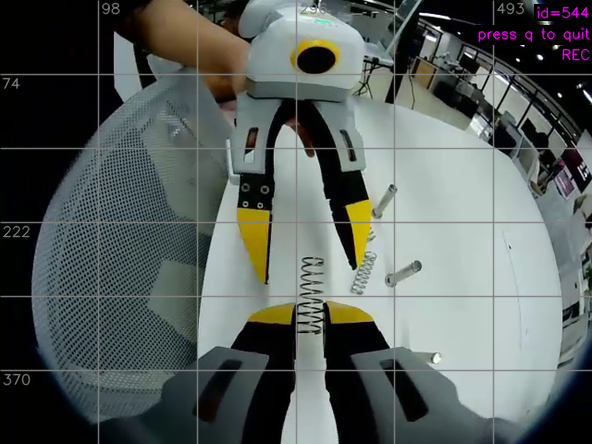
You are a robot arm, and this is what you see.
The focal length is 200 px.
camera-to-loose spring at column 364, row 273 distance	214 mm.
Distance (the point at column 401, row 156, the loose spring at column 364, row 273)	263 mm.
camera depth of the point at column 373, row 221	255 mm.
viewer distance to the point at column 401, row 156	347 mm.
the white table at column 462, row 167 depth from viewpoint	374 mm.
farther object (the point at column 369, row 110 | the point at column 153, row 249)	The point at column 369, row 110.
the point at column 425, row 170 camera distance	335 mm.
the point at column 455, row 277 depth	217 mm.
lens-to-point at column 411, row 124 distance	443 mm.
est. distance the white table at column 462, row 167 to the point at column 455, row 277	331 mm.
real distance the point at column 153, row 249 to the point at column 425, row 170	463 mm.
